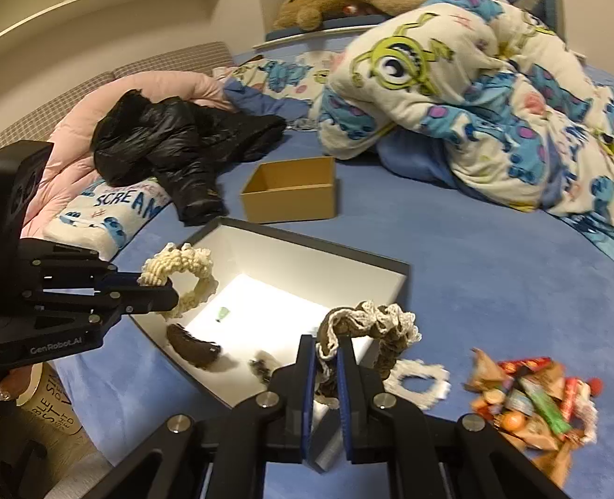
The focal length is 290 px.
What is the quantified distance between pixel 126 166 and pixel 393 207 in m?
0.772

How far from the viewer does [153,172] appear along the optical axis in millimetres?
779

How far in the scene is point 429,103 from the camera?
1.729 feet

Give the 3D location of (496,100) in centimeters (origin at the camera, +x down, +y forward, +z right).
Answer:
(-35.0, 48.3, 42.0)

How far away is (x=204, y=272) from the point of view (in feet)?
0.703

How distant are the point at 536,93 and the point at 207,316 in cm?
85.3

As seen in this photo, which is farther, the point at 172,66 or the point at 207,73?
the point at 207,73

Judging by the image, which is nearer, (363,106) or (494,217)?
(494,217)

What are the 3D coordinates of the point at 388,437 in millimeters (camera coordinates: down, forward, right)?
(52, 64, 22)

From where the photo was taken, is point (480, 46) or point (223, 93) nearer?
point (480, 46)

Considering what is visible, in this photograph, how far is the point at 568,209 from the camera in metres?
0.432

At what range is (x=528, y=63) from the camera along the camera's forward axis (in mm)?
461

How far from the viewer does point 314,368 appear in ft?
0.322

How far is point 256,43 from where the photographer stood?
132.1cm

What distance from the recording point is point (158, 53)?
1.158 metres

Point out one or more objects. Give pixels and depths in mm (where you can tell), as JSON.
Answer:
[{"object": "white scrunchie", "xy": [419, 384], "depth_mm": 283}, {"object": "brown scrunchie", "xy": [377, 328], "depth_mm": 127}, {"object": "patterned duvet", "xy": [494, 98], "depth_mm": 482}, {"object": "pink quilt", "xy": [76, 131]}, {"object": "black jacket", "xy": [174, 145], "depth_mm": 727}, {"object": "small brown cardboard box", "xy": [289, 194], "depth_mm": 583}]

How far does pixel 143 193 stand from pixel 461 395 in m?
0.879

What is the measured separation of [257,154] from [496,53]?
851 millimetres
